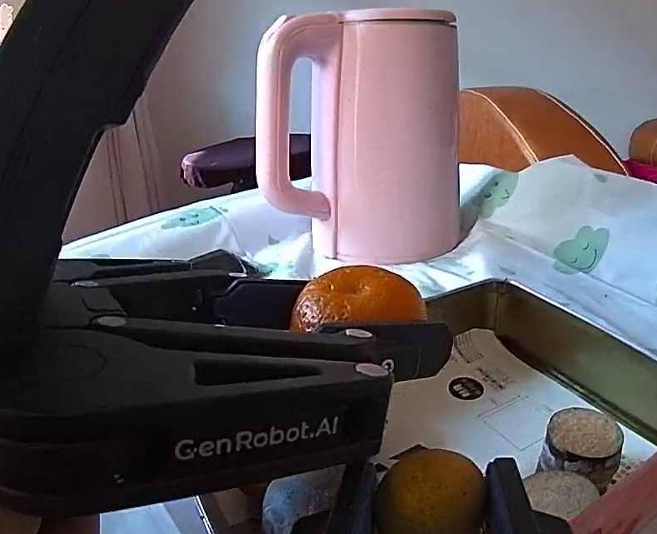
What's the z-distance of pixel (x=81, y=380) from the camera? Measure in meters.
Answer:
Around 0.075 meters.
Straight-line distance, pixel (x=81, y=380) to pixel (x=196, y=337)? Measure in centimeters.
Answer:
3.5 centimeters
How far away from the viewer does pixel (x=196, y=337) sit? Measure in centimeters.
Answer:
Around 10.9 centimeters.
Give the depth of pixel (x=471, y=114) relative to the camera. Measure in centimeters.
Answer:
It's about 148.1 centimeters away.
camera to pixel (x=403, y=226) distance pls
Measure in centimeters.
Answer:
Roughly 42.7 centimeters.
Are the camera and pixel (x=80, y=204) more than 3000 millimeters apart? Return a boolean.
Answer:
False
